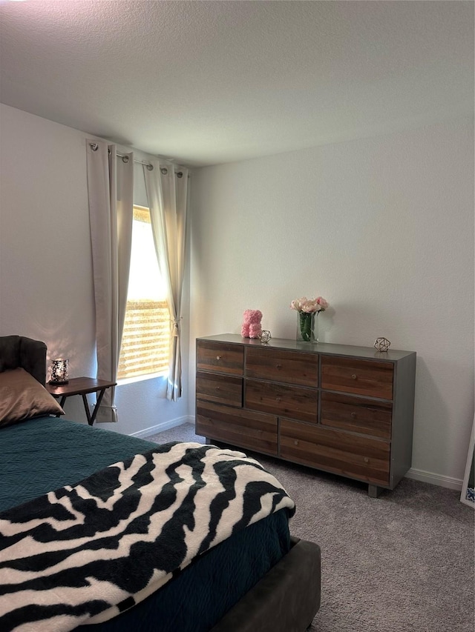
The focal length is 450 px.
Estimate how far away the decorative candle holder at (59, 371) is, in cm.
330.1
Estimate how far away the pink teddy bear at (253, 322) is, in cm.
395.1
